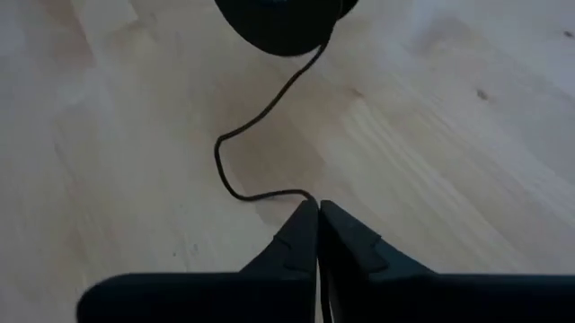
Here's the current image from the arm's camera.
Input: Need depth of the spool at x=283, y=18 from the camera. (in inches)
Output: 4.9 in.
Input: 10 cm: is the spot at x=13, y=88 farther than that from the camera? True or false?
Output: True.
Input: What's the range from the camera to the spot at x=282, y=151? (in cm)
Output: 16.2 cm.
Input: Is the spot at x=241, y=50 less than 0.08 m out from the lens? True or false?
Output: False.
